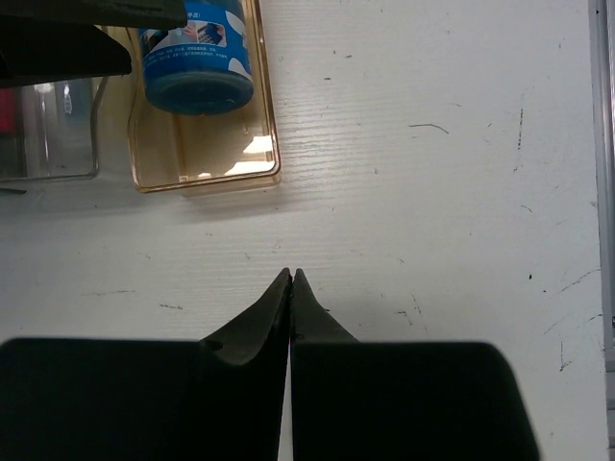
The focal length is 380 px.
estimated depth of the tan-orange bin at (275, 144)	26.5 cm
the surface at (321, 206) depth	26.6 cm
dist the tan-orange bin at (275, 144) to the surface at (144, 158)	9.3 cm
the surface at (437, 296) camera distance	26.8 cm
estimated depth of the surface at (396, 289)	26.8 cm
